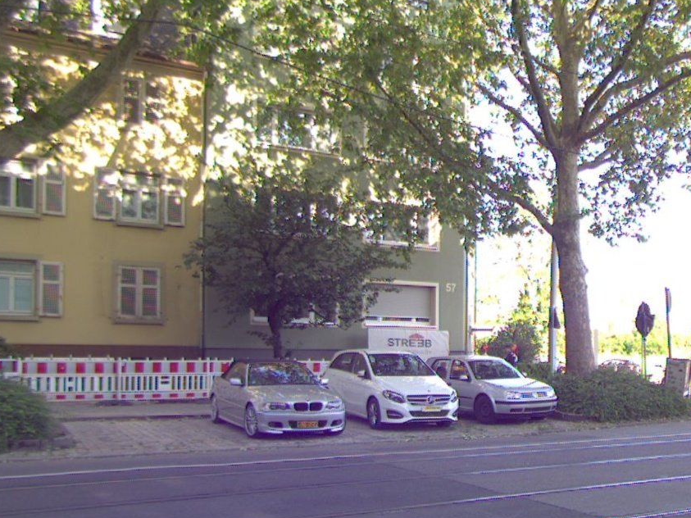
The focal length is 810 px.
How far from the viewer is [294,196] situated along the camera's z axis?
86.3 feet

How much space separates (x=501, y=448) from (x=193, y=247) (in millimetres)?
18559

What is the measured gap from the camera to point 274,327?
83.8ft

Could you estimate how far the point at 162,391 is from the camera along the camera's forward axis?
20.9 m

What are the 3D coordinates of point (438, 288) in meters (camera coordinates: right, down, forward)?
(3.61, 1.08, 30.90)

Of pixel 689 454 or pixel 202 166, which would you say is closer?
pixel 689 454

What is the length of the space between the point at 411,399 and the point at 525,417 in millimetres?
2927

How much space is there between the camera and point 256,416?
1452 cm

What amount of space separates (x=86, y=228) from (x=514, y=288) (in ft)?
158

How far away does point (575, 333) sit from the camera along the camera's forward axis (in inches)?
791

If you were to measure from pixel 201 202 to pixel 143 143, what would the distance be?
240 cm

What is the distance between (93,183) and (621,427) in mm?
18553

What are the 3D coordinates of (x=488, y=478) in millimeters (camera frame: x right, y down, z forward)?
(1530, 2273, 8470)

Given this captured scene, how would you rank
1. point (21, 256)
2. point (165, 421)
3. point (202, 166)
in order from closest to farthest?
point (165, 421) < point (21, 256) < point (202, 166)

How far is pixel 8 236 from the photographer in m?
26.0

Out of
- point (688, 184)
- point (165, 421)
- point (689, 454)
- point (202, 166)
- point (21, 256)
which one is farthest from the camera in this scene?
point (202, 166)

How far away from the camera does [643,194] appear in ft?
73.7

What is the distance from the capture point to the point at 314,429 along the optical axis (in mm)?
15457

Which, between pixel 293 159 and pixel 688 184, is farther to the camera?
pixel 293 159

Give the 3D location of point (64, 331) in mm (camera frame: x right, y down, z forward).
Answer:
(-8314, 2200, 26310)

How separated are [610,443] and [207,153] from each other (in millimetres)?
19346

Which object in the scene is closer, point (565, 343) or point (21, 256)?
point (565, 343)

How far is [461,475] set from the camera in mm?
8796
